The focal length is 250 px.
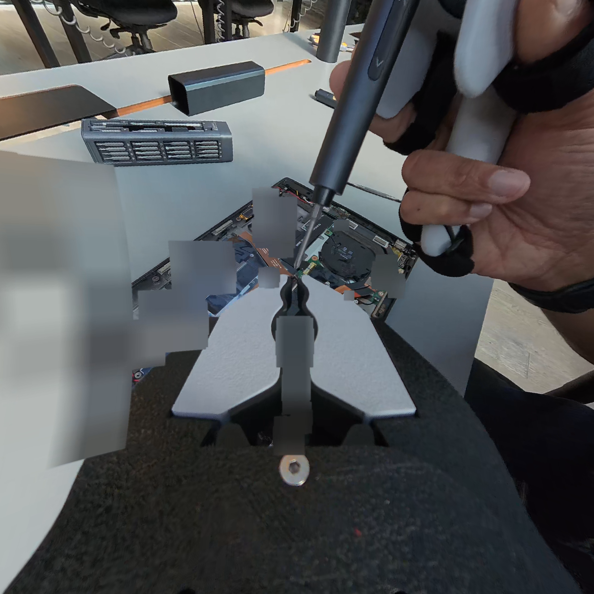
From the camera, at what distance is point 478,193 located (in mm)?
121

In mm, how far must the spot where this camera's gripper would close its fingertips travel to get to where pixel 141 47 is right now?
2685

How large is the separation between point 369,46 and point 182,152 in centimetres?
31.7

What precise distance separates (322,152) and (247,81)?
1.606 feet

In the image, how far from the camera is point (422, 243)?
0.533ft

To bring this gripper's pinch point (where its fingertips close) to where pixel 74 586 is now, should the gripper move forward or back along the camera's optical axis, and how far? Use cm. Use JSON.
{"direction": "back", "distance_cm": 10.7}

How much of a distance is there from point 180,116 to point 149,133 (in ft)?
0.466

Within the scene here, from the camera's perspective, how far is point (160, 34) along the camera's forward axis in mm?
2531

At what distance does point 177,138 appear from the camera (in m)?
0.316

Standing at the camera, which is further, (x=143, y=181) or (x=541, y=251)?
(x=143, y=181)

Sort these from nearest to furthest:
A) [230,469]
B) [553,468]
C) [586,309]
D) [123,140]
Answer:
[230,469]
[586,309]
[553,468]
[123,140]

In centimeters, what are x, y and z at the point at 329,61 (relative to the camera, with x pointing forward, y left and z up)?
(67.5, -8.8, 63.9)

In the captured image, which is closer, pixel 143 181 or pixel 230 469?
pixel 230 469

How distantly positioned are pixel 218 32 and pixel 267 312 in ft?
9.566

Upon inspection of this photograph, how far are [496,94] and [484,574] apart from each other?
0.559 feet

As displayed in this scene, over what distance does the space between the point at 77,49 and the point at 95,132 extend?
1993mm

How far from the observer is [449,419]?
6.1cm

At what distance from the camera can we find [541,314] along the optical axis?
139.8 centimetres

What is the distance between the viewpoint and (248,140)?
16.03 inches

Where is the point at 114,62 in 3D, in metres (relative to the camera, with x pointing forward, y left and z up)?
(0.467, 0.342, 0.440)

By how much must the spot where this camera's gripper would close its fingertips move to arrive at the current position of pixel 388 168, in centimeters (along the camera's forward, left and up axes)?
(29.6, -16.2, 21.6)

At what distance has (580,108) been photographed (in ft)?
0.338

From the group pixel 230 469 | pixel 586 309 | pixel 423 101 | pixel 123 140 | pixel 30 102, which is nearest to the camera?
pixel 230 469

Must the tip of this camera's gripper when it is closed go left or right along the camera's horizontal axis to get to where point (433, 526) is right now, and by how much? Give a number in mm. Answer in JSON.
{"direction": "right", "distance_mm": 24}

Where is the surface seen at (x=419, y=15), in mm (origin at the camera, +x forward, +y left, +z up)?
(115, -57, 131)

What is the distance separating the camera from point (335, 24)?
61.9 centimetres

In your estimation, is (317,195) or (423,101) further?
(423,101)
